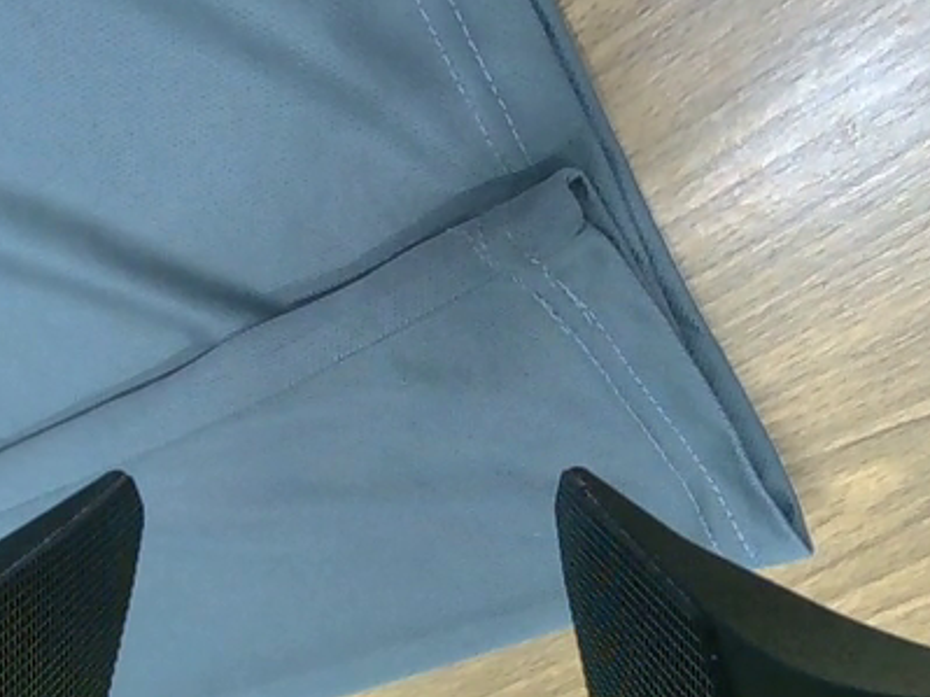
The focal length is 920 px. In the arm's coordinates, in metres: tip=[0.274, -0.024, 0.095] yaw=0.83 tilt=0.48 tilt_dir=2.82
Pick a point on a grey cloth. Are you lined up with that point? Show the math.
Grey cloth: pixel (164, 143)
Going straight down, the gripper lands at: (422, 311)
Offset right in the image ~ -0.063 m
Offset up in the image ~ 0.037 m
Image right, in the arm's axes = (cos(yaw), sin(yaw)) = (cos(0.83), sin(0.83)) = (0.675, 0.738)
Image up, in the arm's axes = (-sin(yaw), cos(yaw)) = (-0.738, 0.675)
Move = offset right * image right + offset up * image up = -0.063 * (0.675, 0.738) + 0.037 * (-0.738, 0.675) = (-0.070, -0.022) m
Goal = tip + move = (0.274, -0.024) + (-0.070, -0.022) = (0.204, -0.046) m
Distance to move = sqrt((-0.070)**2 + (-0.022)**2) = 0.073 m
Lined up (within 0.02 m)? 0.073 >= 0.02, so no
